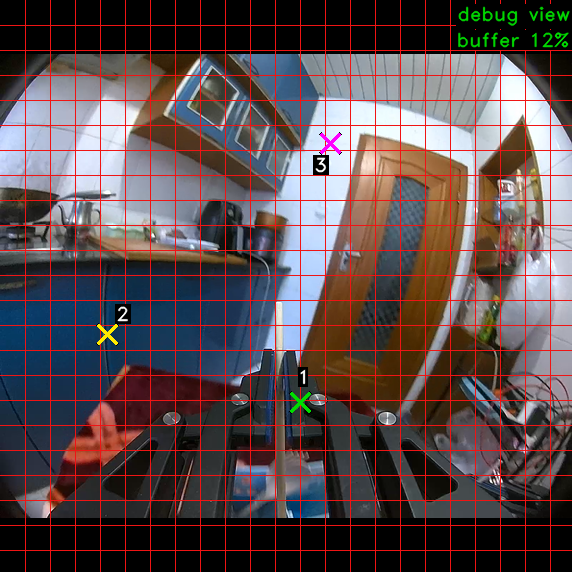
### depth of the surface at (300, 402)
~7.8 cm

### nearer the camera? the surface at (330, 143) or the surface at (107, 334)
the surface at (107, 334)

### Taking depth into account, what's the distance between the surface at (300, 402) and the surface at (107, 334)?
~64.6 cm

